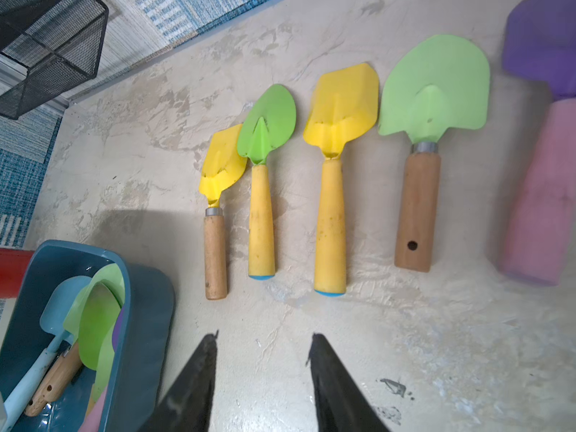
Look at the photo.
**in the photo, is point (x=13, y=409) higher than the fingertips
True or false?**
False

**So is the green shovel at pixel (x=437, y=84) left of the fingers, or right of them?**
Right

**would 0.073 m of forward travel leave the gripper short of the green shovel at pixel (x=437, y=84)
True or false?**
True

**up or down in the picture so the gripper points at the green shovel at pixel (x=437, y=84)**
Up

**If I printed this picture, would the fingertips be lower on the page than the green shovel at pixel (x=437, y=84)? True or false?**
True

